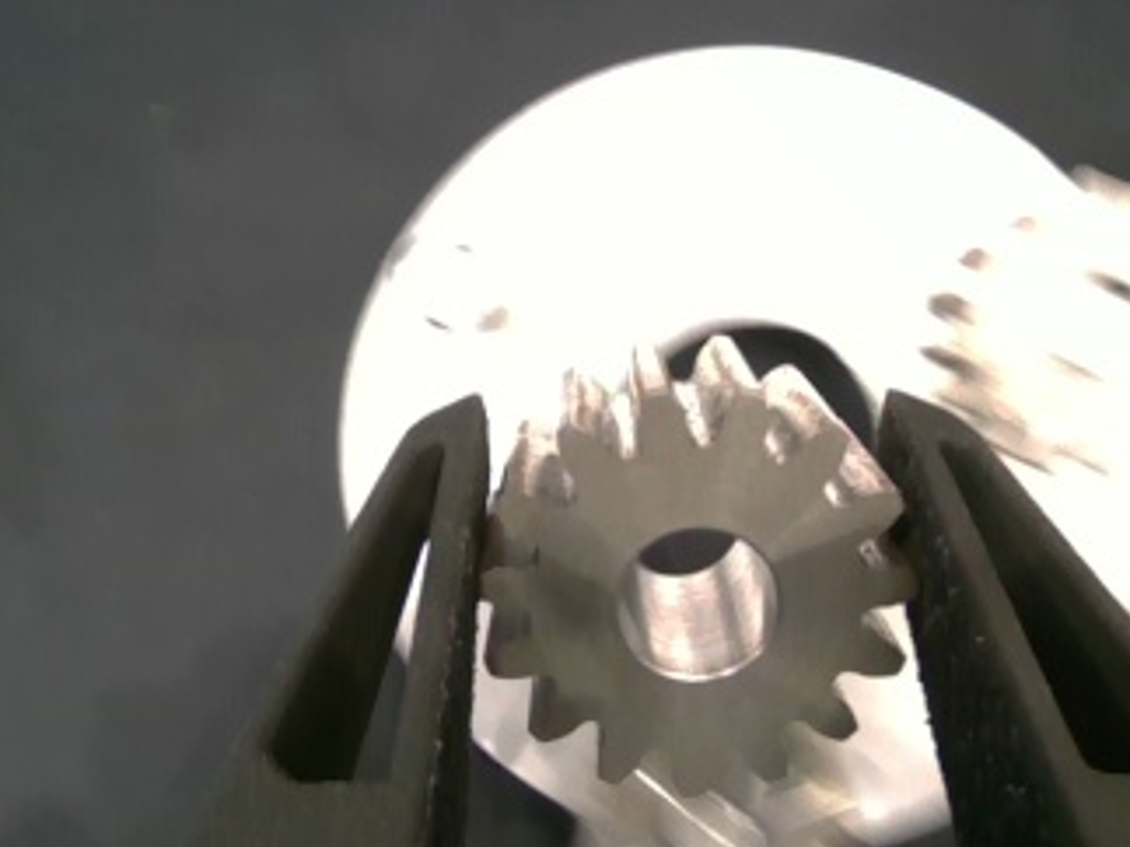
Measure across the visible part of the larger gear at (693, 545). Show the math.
Physical span ~ 4.0 cm
Edge pixels: (686, 384), (706, 790)
Span in the image = sqrt((706 - 686)**2 + (790 - 384)**2) = 406 px
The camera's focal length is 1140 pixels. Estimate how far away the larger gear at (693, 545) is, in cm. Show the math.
Depth = focal length * physical span / span in the image = 1140 * 4.0 / 406 = 11.2 cm
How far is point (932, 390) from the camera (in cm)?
17.9
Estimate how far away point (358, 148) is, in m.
0.205
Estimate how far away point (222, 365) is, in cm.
21.4
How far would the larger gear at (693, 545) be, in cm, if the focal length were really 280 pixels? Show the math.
Depth = focal length * physical span / span in the image = 280 * 4.0 / 406 = 2.8 cm
